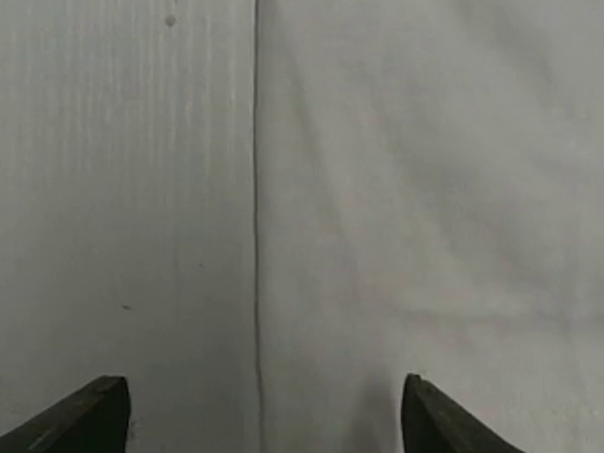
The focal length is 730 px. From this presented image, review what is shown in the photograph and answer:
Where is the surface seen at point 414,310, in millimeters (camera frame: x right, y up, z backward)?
(26, -20, -170)

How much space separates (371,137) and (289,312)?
4.4 cm

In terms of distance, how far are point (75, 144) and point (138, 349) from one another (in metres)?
0.050

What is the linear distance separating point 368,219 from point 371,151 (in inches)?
0.60

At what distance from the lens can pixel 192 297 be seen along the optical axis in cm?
17.1

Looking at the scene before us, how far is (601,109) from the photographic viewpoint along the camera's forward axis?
0.169 metres

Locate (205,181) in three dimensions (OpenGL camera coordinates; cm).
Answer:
(-2.2, 1.0, -17.1)

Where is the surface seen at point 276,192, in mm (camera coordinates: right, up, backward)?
(-6, 7, -170)

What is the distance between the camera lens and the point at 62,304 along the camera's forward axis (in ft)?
0.562

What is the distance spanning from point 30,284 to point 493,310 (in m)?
0.109

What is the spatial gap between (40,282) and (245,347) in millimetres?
51

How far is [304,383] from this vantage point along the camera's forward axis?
0.560 ft

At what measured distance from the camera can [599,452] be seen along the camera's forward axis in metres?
0.170

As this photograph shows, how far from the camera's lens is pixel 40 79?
171mm

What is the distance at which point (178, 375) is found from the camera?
0.171m

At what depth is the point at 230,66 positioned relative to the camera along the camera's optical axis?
17.0cm

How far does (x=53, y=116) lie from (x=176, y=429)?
7.9 centimetres

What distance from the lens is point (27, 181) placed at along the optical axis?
171 mm
